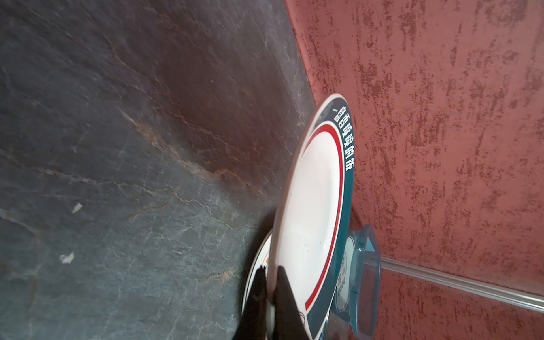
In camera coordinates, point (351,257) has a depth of 0.457 m.
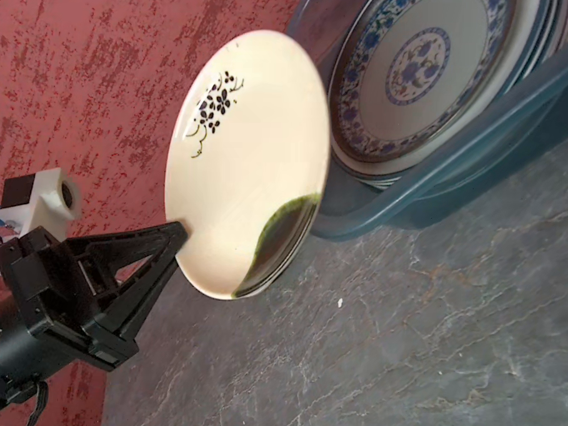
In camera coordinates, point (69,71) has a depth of 0.538 m.
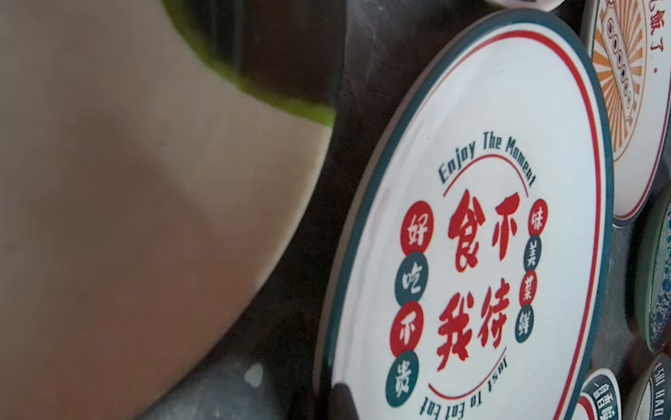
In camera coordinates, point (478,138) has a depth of 0.146 m.
